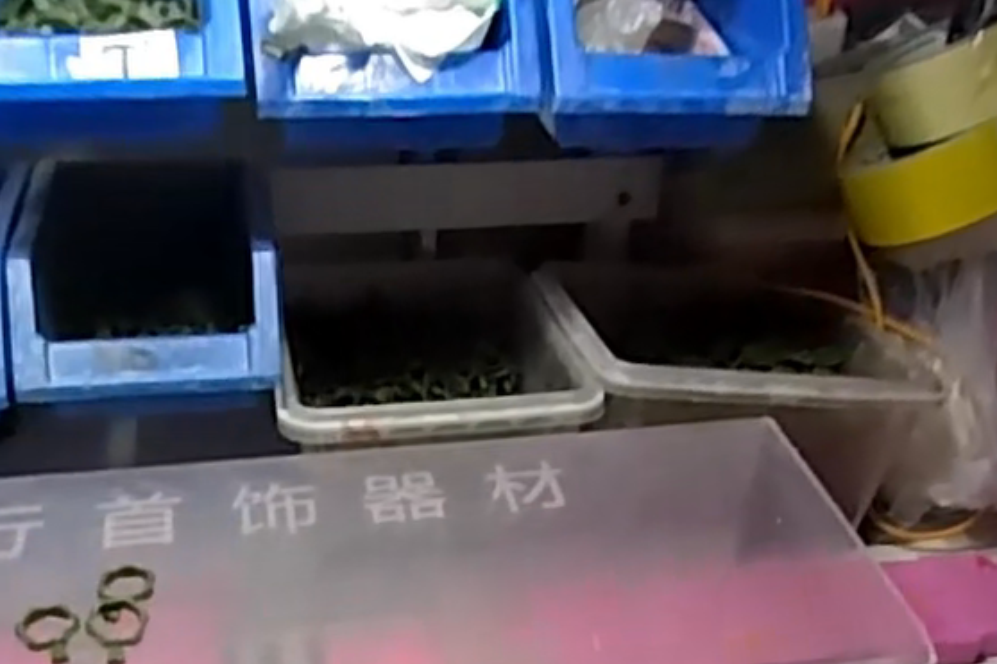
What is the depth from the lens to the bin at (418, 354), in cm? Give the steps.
Edge pixels: (273, 403), (604, 391)
Actual size across the line of sight ≈ 18.3 cm
Apparent size = sqrt((604 - 273)^2 + (403 - 391)^2) = 331 px
Focal length ≈ 1120 px
Distance = focal length * actual size / apparent size = 1120 * 18.3 / 331 = 61.9 cm
